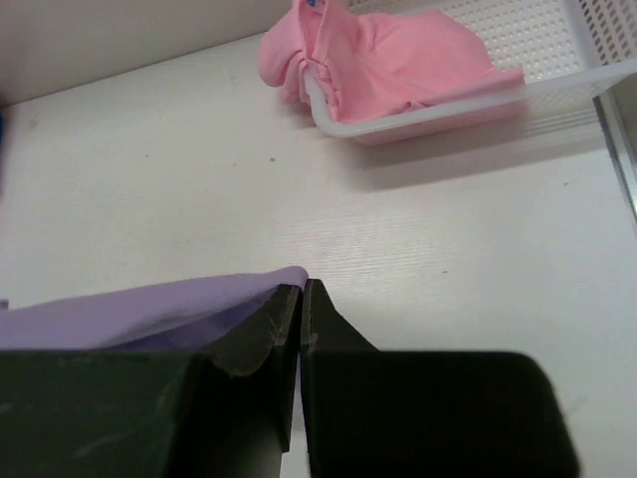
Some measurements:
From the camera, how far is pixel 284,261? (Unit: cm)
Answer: 49.1 cm from the camera.
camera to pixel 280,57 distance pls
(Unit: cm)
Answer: Looks like 44.1 cm.
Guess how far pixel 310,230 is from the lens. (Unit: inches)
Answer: Depth: 19.4 in.
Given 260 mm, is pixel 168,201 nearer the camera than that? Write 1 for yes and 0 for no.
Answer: 0
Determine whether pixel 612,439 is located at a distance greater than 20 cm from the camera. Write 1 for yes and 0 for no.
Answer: 1
